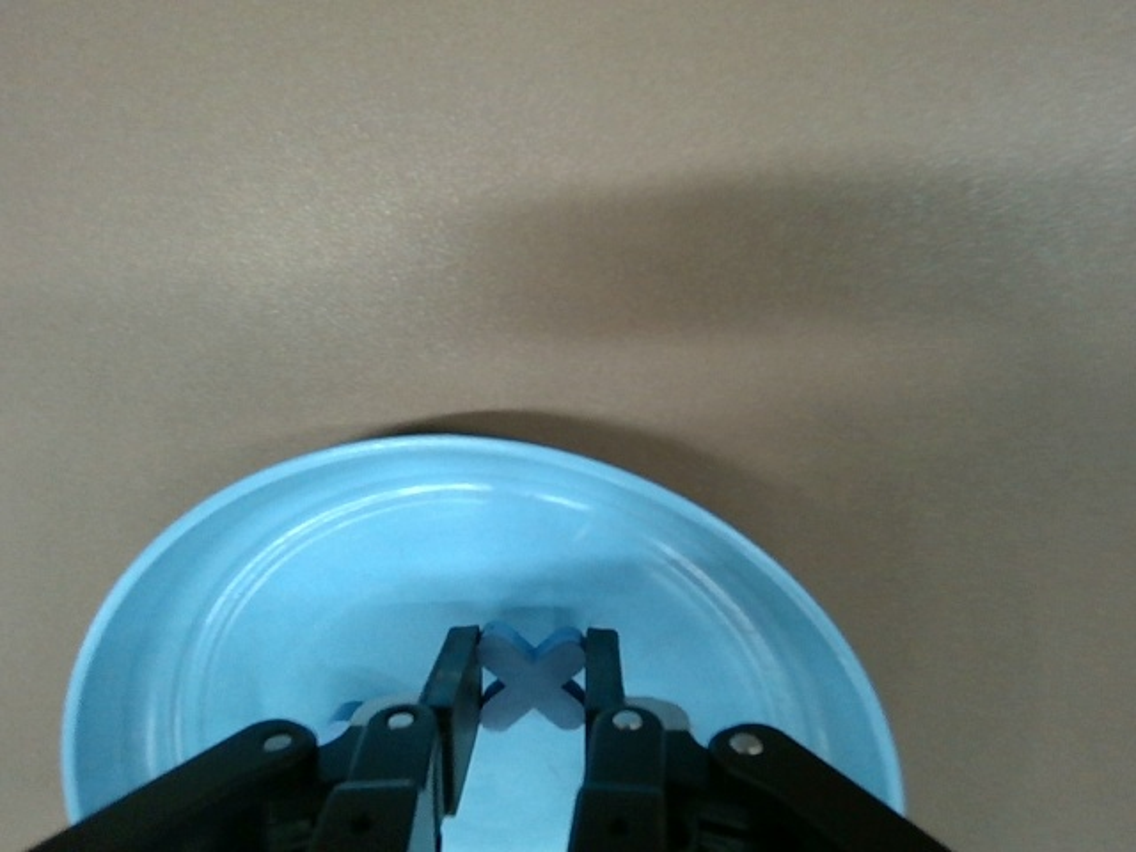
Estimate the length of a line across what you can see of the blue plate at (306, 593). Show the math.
True size ≈ 16.3 cm
Opposite edges: (91, 629), (828, 621)
Size in pixels = sqrt((828 - 91)^2 + (629 - 621)^2) = 737 px
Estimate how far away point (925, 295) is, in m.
0.150
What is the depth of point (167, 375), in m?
0.167
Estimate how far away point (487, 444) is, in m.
0.137
